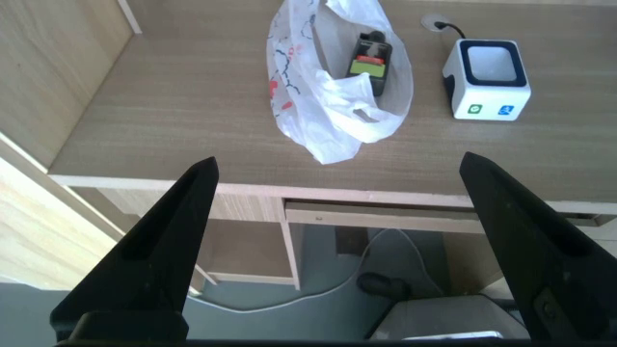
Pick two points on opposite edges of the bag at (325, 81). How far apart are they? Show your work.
True size: about 21.6 cm
Edge pixels: (270, 81), (412, 81)
Size in pixels = 412 - 270 = 142 px
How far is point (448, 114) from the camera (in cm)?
49.3
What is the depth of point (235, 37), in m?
0.600
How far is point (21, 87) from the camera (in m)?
0.394
